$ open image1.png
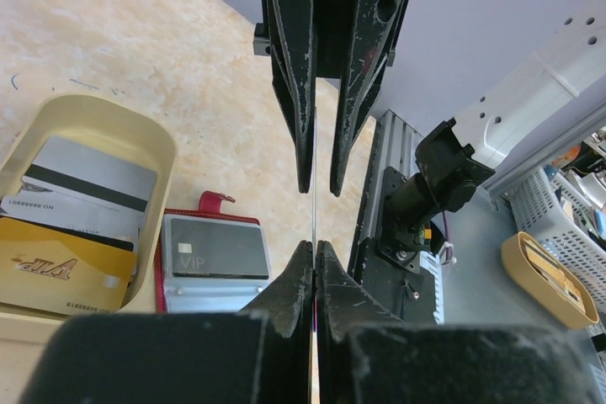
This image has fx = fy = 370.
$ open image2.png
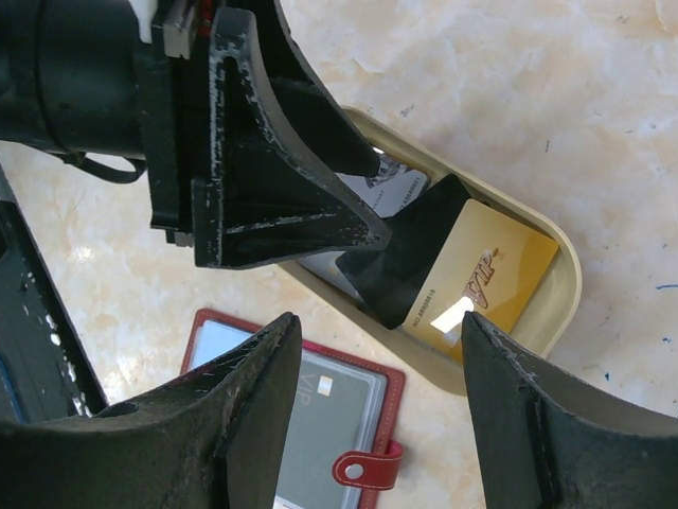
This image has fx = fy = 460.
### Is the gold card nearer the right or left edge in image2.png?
Right.

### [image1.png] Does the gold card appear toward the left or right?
Left.

